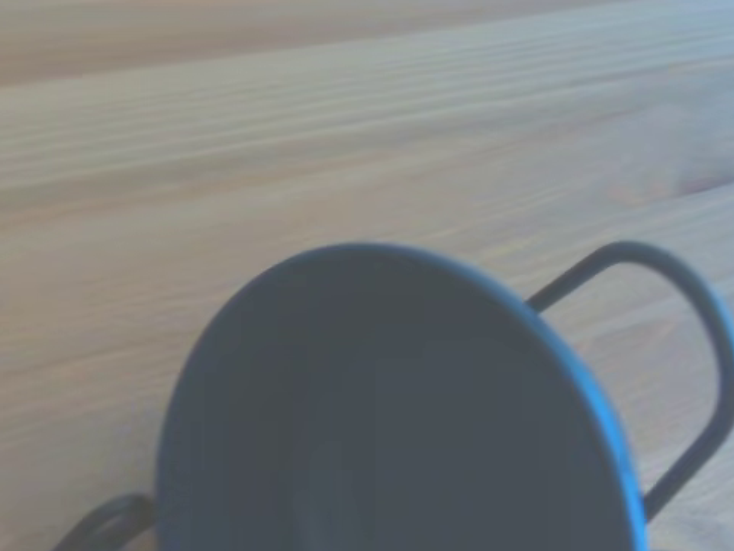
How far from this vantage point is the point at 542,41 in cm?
41.9

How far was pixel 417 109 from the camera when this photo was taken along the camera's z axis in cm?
37.9

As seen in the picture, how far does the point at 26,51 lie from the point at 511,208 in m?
0.190

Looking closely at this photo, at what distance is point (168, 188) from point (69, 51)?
0.068 metres

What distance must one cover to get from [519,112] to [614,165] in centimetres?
4.5

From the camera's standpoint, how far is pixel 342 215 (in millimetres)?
343

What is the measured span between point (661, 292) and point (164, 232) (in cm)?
19.0

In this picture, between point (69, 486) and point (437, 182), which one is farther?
point (437, 182)

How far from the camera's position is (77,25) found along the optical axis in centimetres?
35.3

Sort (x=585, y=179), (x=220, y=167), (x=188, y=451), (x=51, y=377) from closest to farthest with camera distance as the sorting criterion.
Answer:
(x=188, y=451) < (x=51, y=377) < (x=220, y=167) < (x=585, y=179)

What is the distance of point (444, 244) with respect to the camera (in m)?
0.349

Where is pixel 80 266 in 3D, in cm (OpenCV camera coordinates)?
(-9.2, -0.3, 30.4)

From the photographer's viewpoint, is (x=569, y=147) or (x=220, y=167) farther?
(x=569, y=147)

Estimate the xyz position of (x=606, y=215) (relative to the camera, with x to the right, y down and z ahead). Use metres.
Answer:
(0.096, -0.024, 0.378)

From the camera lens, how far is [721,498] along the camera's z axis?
1.070ft

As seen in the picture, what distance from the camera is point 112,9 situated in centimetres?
36.1

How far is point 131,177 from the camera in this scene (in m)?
0.326

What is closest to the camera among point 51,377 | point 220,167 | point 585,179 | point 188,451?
point 188,451

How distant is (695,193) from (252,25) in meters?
0.197

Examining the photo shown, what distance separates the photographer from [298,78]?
0.370 metres

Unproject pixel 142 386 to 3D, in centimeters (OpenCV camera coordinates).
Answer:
(-6.9, 3.4, 29.0)

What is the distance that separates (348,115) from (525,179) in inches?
2.97
